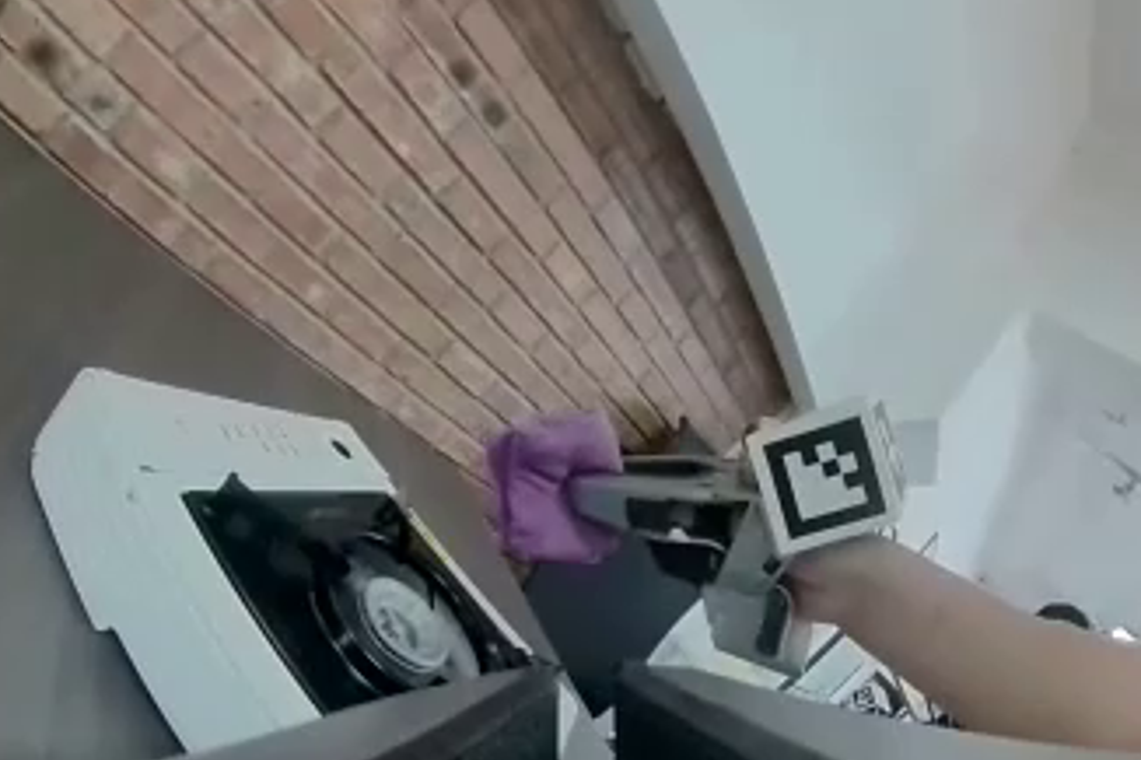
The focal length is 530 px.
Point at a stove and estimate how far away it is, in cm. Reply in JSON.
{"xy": [152, 513], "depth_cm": 20.1}
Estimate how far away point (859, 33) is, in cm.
72.1
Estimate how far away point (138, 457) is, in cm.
21.2
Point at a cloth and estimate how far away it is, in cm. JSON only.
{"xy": [558, 485], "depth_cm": 34.2}
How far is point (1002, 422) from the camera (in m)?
1.605
